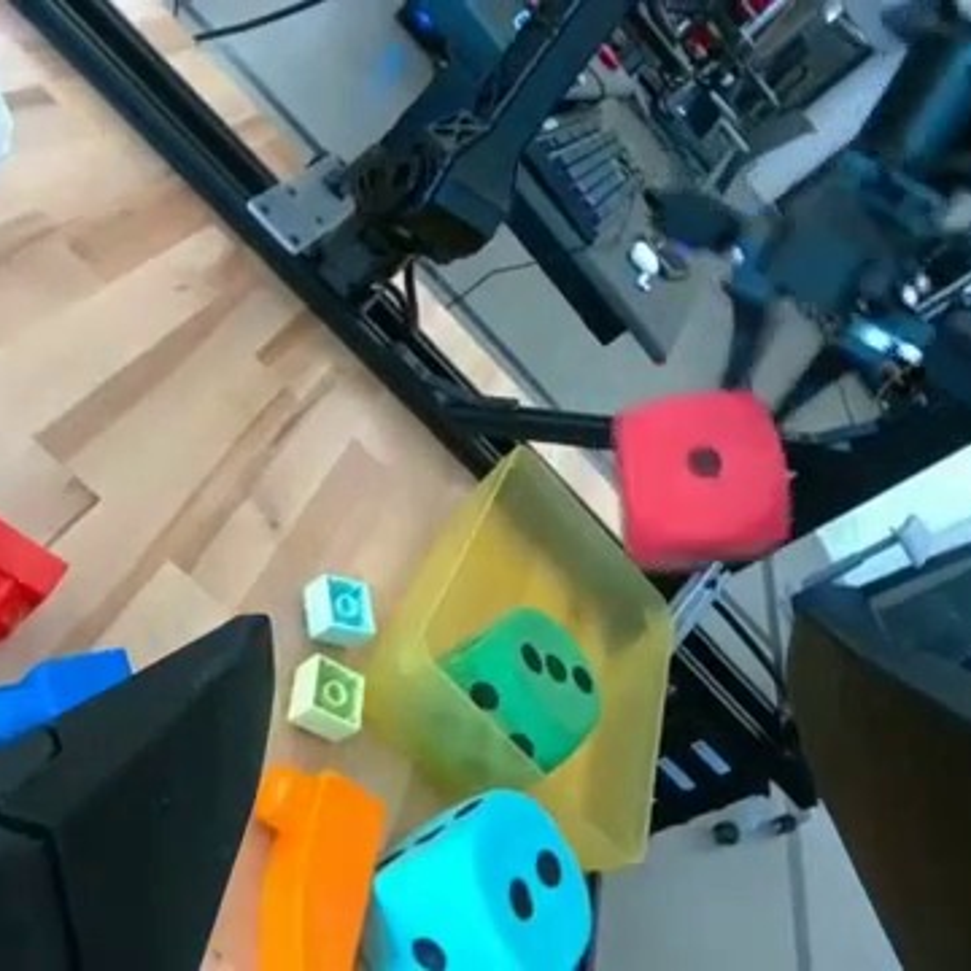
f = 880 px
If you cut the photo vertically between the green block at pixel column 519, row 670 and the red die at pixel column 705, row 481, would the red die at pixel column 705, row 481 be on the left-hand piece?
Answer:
no
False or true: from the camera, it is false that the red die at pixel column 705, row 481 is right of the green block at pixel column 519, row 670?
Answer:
false
